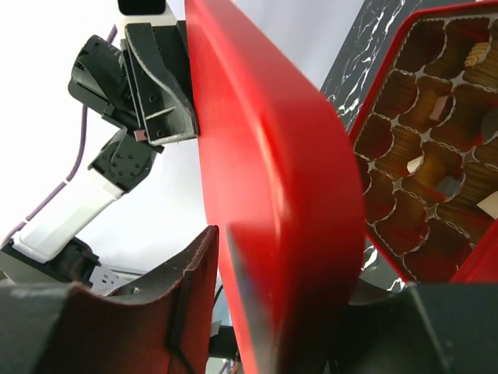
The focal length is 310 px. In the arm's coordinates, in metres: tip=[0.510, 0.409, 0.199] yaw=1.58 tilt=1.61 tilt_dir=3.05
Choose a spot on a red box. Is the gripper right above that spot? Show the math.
Red box: at (424, 134)
Where the gripper would land: (459, 285)
Error right in the picture ~ 0.042 m (as if seen from straight overhead; perspective puts the point's pixel left of the landing spot)
Error up in the picture ~ 0.102 m
Picture right, in the arm's axes = (cos(yaw), sin(yaw)) = (cos(1.58), sin(1.58)) = (-0.009, 1.000)
Picture up, in the arm's axes = (-sin(yaw), cos(yaw)) = (-1.000, -0.009)
Move = error right * picture right + error up * picture up = 0.042 * (-0.009, 1.000) + 0.102 * (-1.000, -0.009) = (-0.102, 0.041) m
Goal = tip + move = (0.510, 0.409) + (-0.102, 0.041) = (0.408, 0.450) m
Distance to move = sqrt((-0.102)**2 + 0.041**2) = 0.110 m
Lined up (within 0.02 m)? 0.110 >= 0.02, so no
